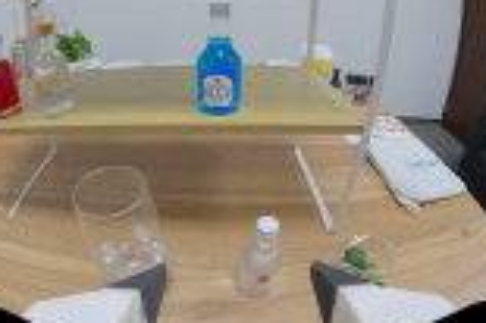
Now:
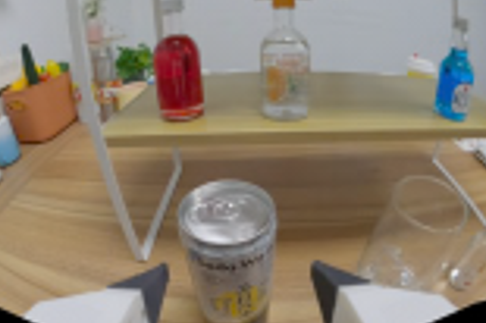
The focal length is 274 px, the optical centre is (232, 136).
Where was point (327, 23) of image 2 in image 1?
[266, 9]
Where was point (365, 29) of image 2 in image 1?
[305, 16]
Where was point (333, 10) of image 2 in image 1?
out of view
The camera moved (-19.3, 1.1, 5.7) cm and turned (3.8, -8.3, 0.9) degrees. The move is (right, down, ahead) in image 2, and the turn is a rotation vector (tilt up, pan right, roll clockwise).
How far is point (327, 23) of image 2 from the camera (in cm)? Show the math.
Same point in image 1: (266, 9)
Lens distortion: too large to triangulate
Depth by eye ≈ 180.3 cm
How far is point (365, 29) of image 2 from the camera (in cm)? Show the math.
Same point in image 1: (305, 16)
Lens distortion: too large to triangulate
Depth by eye ≈ 179.2 cm
